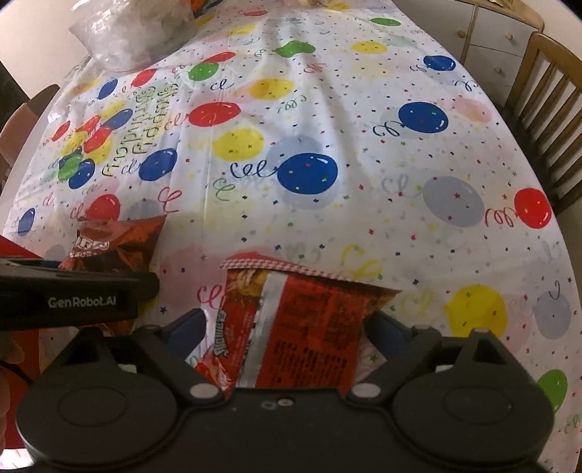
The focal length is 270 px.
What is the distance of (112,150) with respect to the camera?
25.6 cm

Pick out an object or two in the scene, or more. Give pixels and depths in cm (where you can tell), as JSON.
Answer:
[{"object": "clear plastic bag", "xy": [138, 30]}, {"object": "wooden chair", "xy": [542, 107]}, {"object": "red noodle snack bag", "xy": [299, 322], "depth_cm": 12.9}]

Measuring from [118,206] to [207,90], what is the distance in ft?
0.53

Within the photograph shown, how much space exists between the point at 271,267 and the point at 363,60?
0.890ft

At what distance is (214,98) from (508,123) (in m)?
0.87

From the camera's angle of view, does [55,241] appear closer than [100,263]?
No

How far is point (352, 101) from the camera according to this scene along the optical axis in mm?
234

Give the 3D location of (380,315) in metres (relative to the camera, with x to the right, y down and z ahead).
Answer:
(0.043, 0.038, 0.124)

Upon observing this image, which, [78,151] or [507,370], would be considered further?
[78,151]

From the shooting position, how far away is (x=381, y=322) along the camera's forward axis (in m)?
0.11

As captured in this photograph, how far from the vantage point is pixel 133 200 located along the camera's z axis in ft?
0.71

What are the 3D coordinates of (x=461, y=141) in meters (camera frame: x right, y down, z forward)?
(0.154, -0.087, 0.202)

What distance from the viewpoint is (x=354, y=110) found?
229mm

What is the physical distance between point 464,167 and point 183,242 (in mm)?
232

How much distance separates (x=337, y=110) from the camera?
228 mm

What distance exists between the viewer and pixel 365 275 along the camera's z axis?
166mm

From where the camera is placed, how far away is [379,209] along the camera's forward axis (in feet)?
0.60

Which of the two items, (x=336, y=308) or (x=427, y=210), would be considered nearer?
(x=336, y=308)
